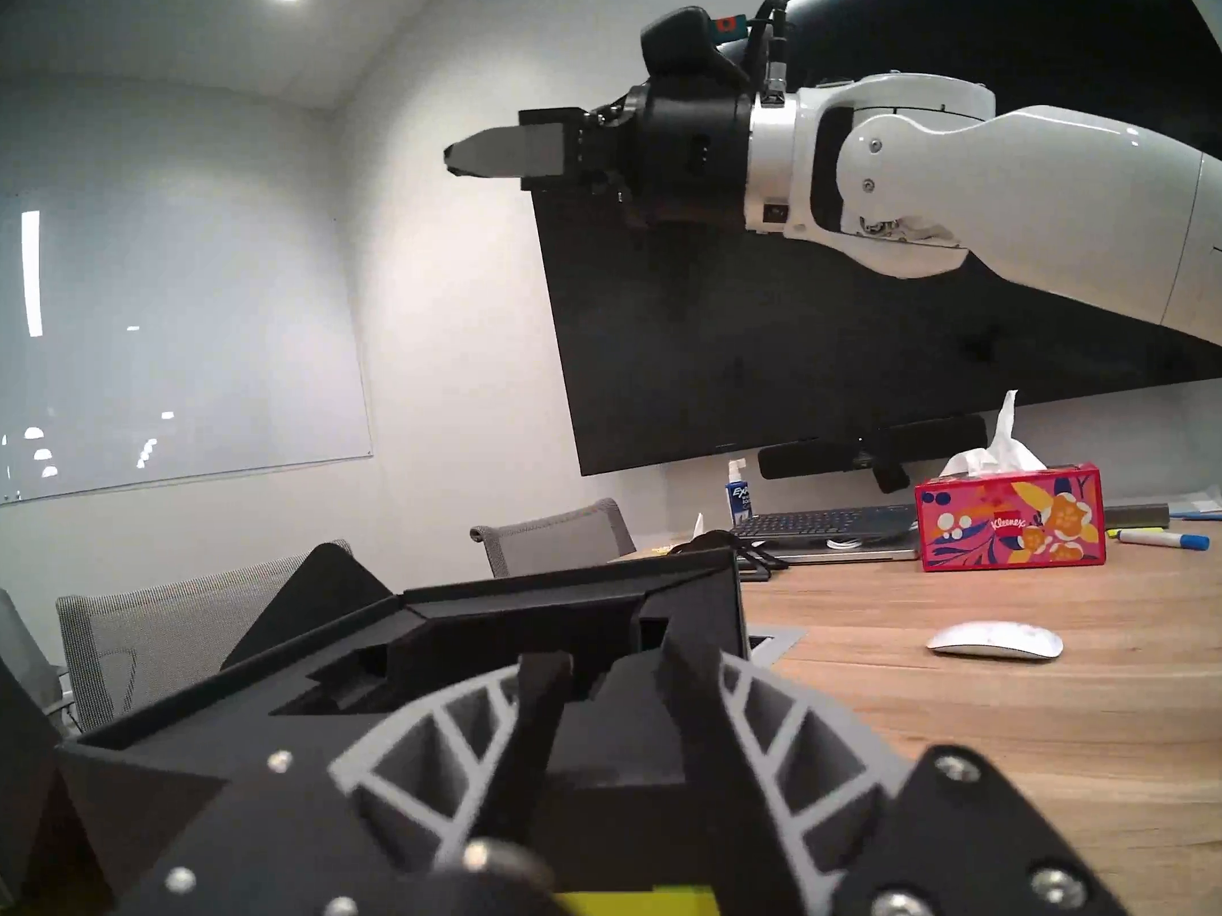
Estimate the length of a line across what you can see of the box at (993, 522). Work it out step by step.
Actual size: about 22.5 cm
Opposite edges: (920, 529), (1102, 513)
Size in pixels = sqrt((1102 - 920)^2 + (529 - 513)^2) = 183 px
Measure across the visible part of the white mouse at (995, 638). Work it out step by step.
Actual size: about 10.5 cm
Opposite edges: (936, 634), (1062, 644)
Size in pixels = sqrt((1062 - 936)^2 + (644 - 634)^2) = 126 px
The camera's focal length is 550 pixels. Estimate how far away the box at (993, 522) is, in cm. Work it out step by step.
Distance from the camera = focal length * actual size / size in pixels = 550 * 22.5 / 183 = 67.6 cm
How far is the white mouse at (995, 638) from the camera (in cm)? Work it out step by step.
Distance from the camera = focal length * actual size / size in pixels = 550 * 10.5 / 126 = 45.8 cm
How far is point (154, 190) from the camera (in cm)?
187.8
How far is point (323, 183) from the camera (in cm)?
246.2
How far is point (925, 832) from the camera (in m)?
0.062
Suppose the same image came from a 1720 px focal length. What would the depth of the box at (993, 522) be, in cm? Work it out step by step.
Distance from the camera = focal length * actual size / size in pixels = 1720 * 22.5 / 183 = 211.5 cm
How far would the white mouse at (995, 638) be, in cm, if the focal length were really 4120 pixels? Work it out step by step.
Distance from the camera = focal length * actual size / size in pixels = 4120 * 10.5 / 126 = 343.3 cm
